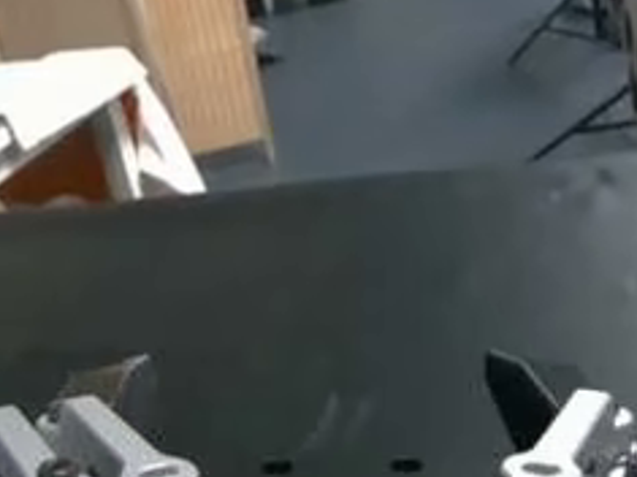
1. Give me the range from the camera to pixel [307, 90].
I'd estimate 369.5 cm.
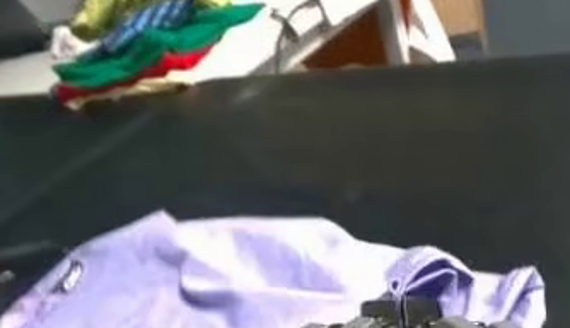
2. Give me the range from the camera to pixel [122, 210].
I'd estimate 49.1 cm.
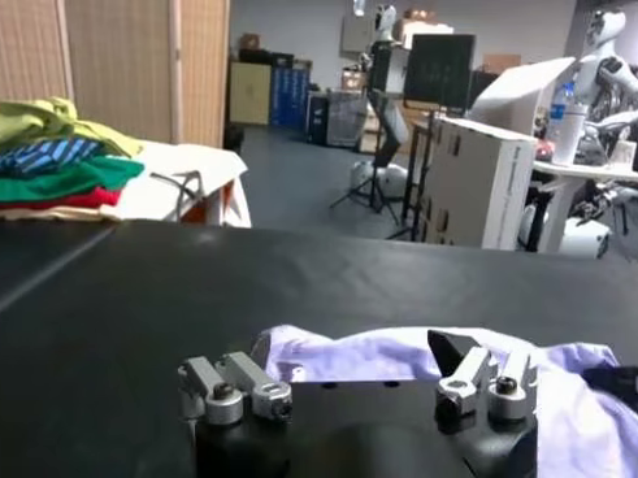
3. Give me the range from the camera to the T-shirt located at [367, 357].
I'd estimate 26.8 cm.
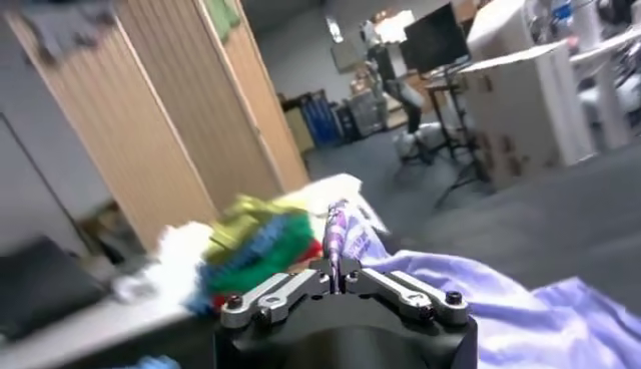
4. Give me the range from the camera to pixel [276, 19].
I'd estimate 691.6 cm.
